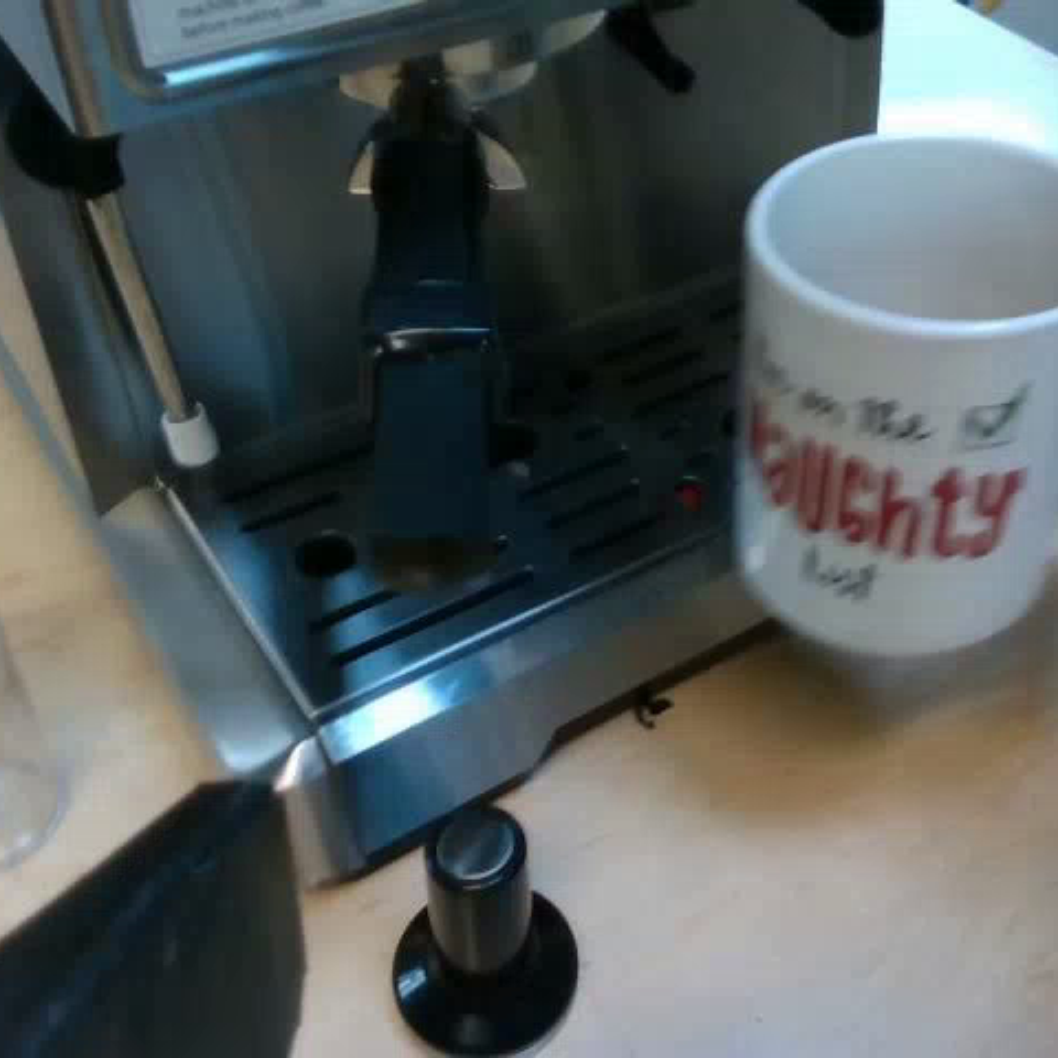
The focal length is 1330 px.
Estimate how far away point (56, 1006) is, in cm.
7.9
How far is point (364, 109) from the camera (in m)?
0.377
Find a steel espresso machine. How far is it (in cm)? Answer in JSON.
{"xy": [596, 199], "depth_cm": 45.2}
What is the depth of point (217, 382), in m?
0.394
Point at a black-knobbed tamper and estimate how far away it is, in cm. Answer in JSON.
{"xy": [481, 926], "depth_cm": 32.2}
